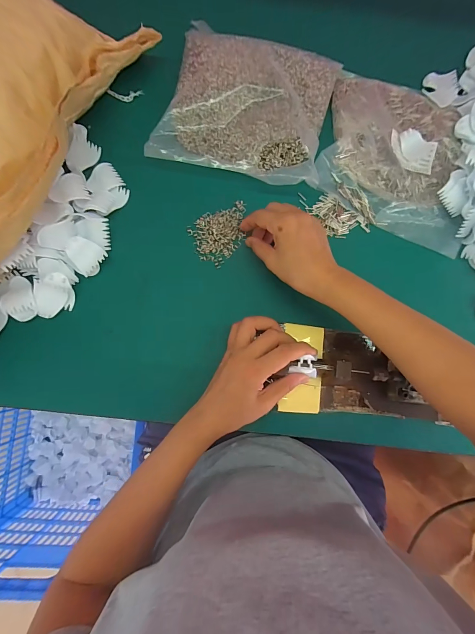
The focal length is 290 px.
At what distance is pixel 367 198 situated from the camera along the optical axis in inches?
16.38

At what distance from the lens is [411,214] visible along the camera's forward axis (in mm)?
407

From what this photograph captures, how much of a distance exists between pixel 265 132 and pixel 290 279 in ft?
0.743

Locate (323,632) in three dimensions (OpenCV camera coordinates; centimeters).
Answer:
(5.3, 19.3, 18.0)

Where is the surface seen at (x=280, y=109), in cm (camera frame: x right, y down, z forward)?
(6.0, -28.8, 40.7)

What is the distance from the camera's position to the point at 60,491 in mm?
956

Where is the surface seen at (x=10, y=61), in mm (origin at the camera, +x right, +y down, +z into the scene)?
(-245, -275, 316)

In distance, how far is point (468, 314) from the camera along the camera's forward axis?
401mm

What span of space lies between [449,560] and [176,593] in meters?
0.540

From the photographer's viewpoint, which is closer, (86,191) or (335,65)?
(86,191)

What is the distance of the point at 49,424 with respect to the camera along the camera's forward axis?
0.965 metres

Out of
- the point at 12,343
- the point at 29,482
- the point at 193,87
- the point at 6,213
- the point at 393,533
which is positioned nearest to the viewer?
the point at 6,213

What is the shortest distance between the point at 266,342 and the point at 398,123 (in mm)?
386

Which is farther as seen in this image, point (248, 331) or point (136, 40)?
point (136, 40)

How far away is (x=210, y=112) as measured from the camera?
400 mm

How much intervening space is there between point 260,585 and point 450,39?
3.088 feet

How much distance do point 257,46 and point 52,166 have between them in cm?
31.7

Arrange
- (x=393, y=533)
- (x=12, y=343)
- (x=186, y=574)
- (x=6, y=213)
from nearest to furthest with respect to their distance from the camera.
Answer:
1. (x=186, y=574)
2. (x=6, y=213)
3. (x=12, y=343)
4. (x=393, y=533)

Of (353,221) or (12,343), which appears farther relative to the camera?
(353,221)

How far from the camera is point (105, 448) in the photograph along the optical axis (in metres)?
0.944

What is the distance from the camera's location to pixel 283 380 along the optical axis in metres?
0.334

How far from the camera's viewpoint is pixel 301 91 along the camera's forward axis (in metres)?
0.401

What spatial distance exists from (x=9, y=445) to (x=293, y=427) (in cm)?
94.2
